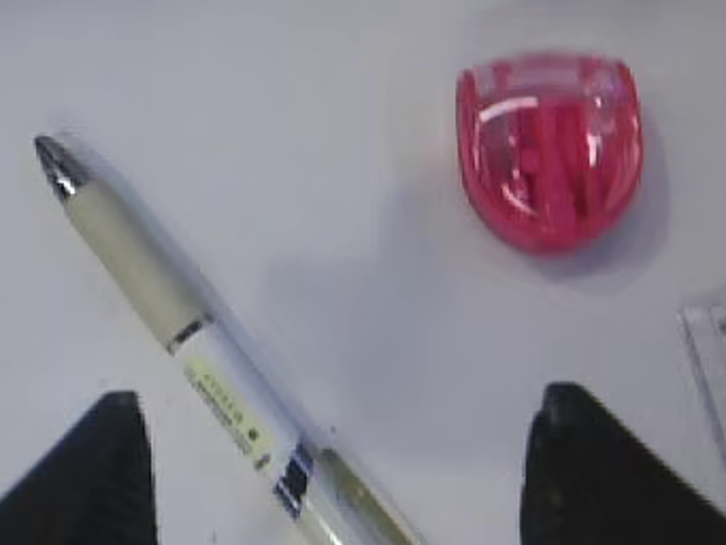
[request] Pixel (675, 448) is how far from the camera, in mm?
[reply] That's 222 mm.
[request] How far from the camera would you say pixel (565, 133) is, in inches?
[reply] Roughly 8.5 in from the viewpoint.
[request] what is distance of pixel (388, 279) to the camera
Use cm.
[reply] 22.8 cm from the camera.
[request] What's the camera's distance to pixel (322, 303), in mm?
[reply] The camera is 227 mm from pixel (322, 303).
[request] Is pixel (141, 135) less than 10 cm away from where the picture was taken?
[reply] nope
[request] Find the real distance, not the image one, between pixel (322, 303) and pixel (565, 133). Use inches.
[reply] Close to 2.5 in.
